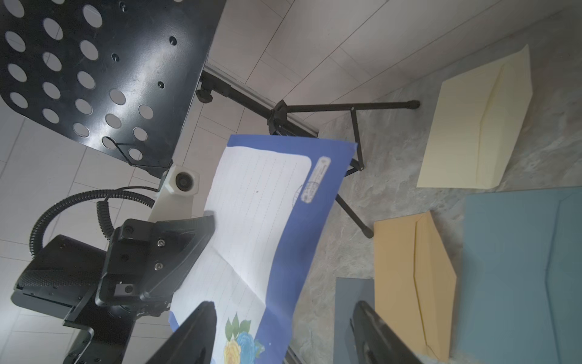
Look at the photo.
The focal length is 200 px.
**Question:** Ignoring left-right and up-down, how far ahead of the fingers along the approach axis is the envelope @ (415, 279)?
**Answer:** 204 mm.

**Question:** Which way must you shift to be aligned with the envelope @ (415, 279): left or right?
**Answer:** Right.

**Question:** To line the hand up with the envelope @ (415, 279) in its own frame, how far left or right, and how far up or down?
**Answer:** Right by 240 mm and down by 208 mm.

